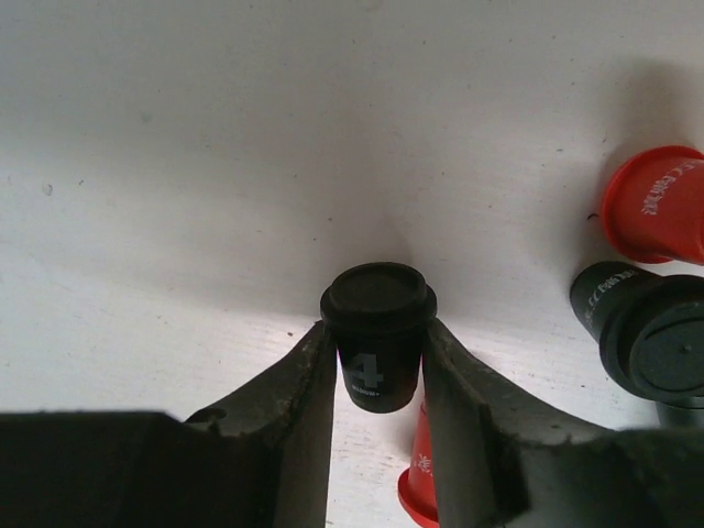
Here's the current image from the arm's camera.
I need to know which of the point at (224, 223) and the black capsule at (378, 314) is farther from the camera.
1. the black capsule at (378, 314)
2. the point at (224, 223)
2. the point at (224, 223)
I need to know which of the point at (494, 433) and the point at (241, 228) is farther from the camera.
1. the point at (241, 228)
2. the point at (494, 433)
1. the point at (241, 228)
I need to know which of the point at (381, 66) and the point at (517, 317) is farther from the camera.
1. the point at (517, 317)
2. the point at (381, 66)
1. the point at (517, 317)
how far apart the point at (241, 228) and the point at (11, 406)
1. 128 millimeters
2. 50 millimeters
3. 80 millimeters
1. 128 millimeters
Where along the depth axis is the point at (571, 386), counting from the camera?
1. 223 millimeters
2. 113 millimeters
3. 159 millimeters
3. 159 millimeters
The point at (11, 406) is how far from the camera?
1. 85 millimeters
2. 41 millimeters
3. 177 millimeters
3. 177 millimeters
